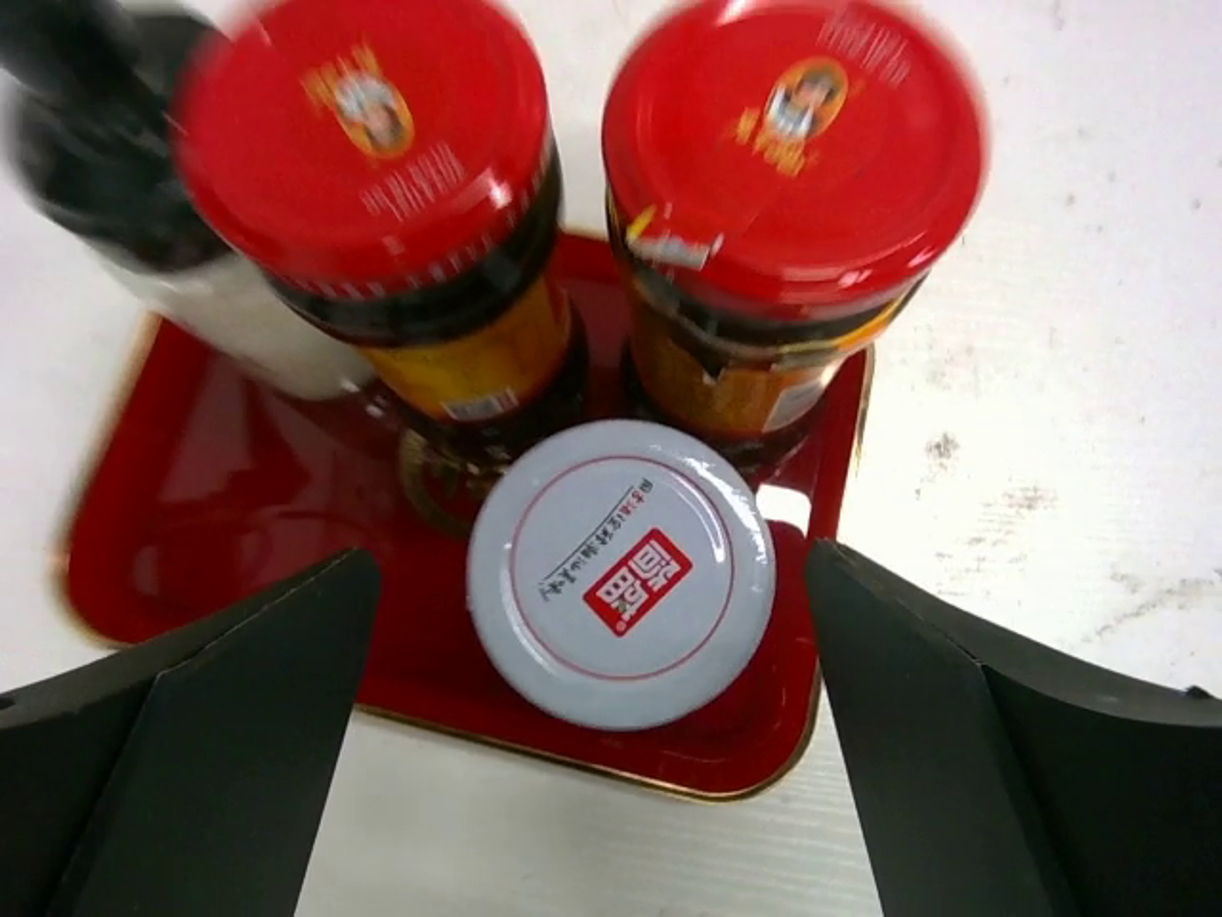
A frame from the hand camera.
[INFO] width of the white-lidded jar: 6.1 cm
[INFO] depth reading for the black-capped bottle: 15.1 cm
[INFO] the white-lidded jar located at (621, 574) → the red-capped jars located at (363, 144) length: 9.1 cm
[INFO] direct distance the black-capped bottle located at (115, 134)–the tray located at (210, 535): 14.0 cm
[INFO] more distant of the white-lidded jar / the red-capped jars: the white-lidded jar
